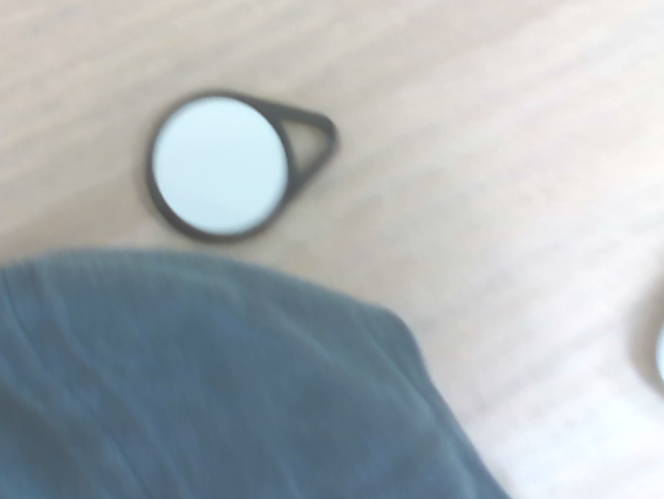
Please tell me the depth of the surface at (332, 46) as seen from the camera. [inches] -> It's 9.5 in away.
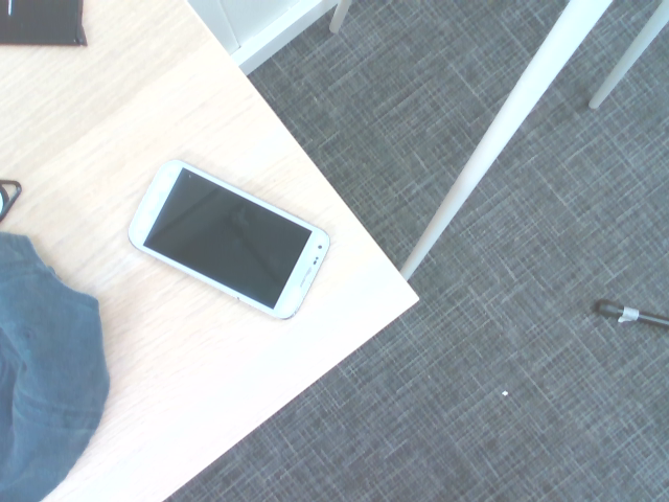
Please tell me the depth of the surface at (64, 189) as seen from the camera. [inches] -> It's 17.4 in away.
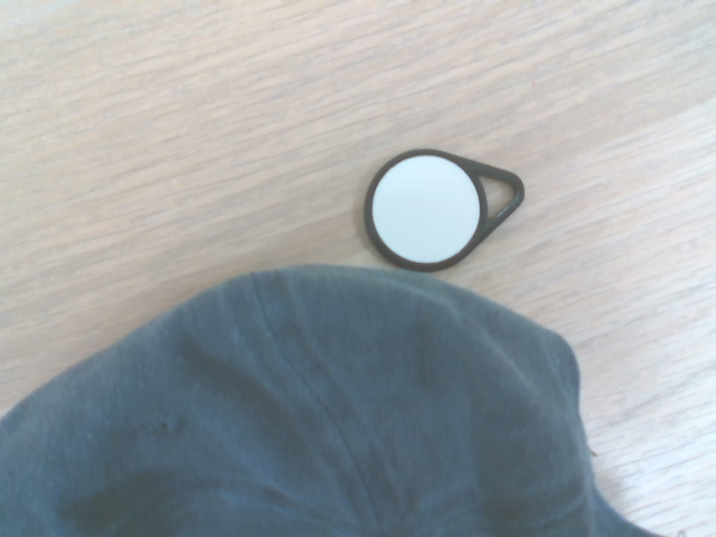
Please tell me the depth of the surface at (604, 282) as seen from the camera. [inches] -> It's 7.7 in away.
